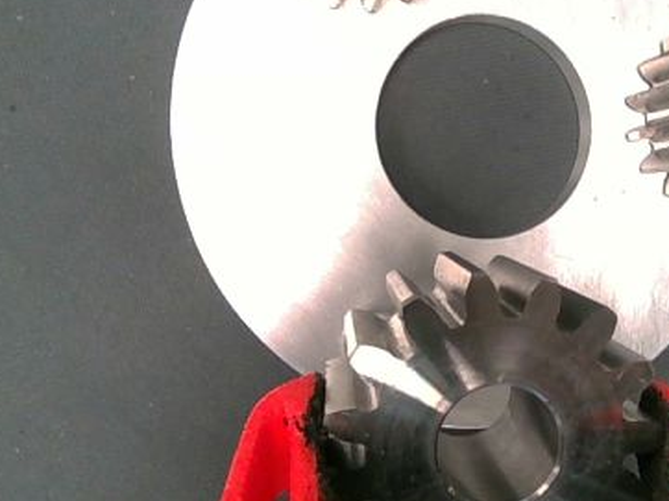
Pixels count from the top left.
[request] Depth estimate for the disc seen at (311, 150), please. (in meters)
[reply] Looks like 0.150 m.
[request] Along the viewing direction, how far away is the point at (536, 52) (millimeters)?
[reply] Its depth is about 158 mm.
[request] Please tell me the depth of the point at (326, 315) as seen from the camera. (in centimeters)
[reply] Maybe 15.2 cm.
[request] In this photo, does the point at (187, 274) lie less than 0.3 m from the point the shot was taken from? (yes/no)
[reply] yes
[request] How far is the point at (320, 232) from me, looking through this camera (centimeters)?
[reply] About 15.1 cm from the camera.
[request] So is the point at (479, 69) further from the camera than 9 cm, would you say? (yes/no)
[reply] yes
